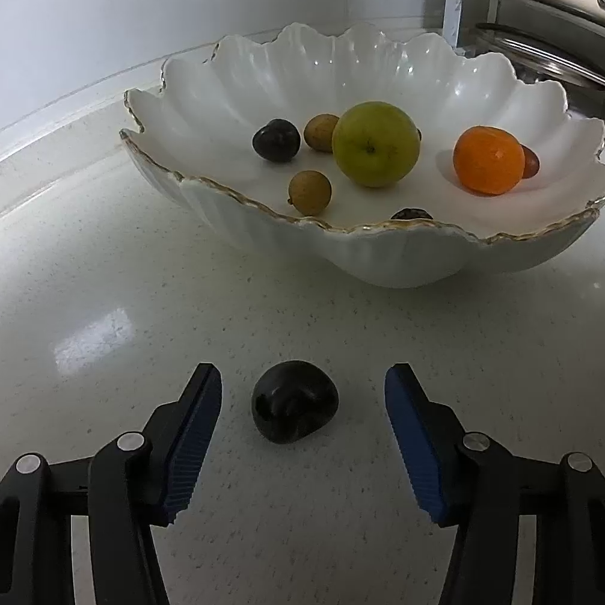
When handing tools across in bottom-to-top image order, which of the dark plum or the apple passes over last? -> the apple
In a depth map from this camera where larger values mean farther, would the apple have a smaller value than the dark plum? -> no
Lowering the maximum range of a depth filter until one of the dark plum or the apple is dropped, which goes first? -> the apple
